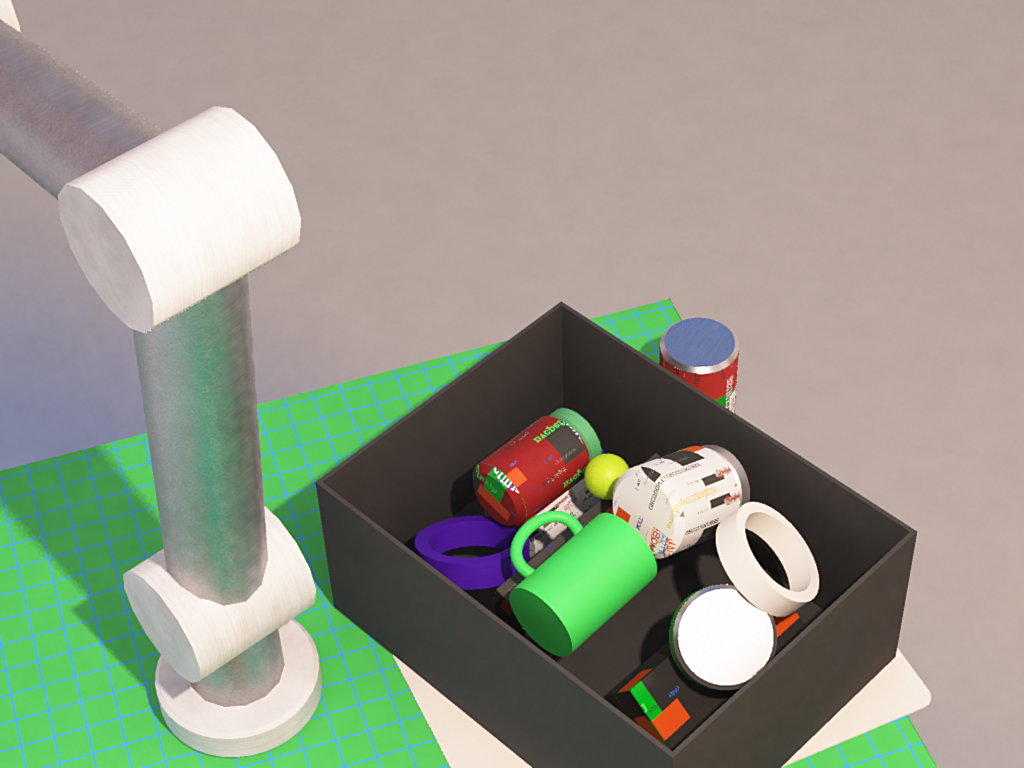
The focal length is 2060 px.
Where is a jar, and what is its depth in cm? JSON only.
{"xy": [535, 467], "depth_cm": 177.4}
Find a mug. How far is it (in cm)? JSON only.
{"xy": [578, 579], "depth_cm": 166.8}
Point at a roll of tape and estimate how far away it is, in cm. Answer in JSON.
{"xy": [751, 571], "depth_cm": 164.8}
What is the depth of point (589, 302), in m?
3.24
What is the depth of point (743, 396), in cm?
308.6
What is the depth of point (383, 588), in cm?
175.0
